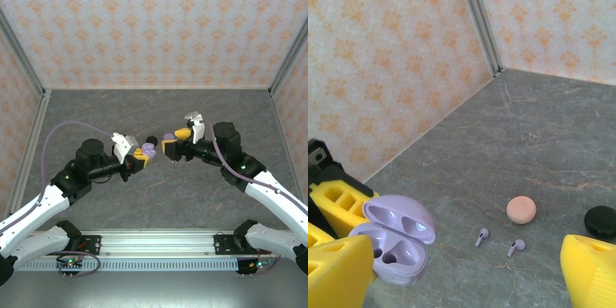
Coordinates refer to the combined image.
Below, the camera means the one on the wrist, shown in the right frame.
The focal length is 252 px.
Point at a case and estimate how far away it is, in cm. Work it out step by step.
Location: (396, 247)
Edges: (376, 274), (412, 199)
Span in the image = sqrt((412 - 376)**2 + (274 - 199)**2) = 83 px
Real span ~ 4.5 cm
Distance = focal length * real span / span in the image = 252 * 4.5 / 83 = 13.7 cm
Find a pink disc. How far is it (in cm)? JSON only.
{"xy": [521, 209], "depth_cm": 41.2}
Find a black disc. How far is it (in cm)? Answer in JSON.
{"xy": [603, 222], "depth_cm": 35.0}
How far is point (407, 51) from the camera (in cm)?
70.7
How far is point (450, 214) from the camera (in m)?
0.489
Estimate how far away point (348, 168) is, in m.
0.725
